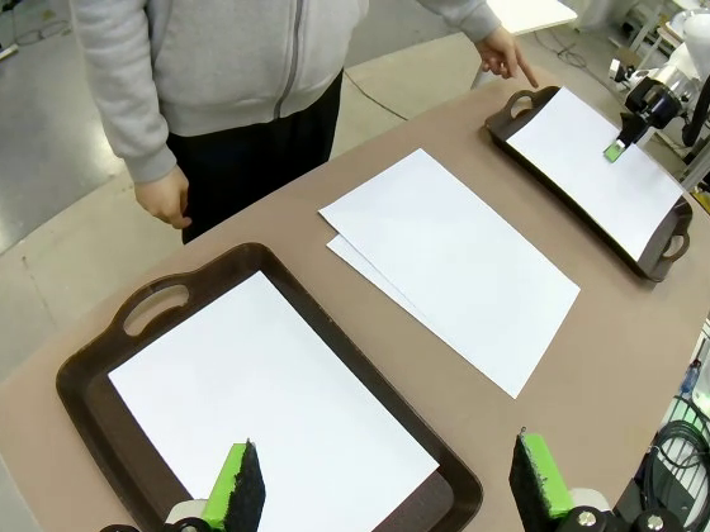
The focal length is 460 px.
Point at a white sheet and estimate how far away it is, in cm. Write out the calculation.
Position in the image: (490, 294)
Opposite edges: (365, 182), (547, 346)
Apparent span = √((547 − 365)² + (346 − 182)²) = 245 px
Real span ≈ 32.8 cm
Depth = focal length × real span / apparent span = 460 × 32.8 / 245 = 61.6 cm
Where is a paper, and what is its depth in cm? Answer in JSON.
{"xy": [241, 373], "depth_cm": 46.3}
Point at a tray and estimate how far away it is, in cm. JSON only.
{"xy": [670, 243], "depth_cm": 69.7}
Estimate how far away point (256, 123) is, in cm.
65.7
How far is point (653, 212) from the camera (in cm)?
70.6
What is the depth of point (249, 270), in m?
0.513
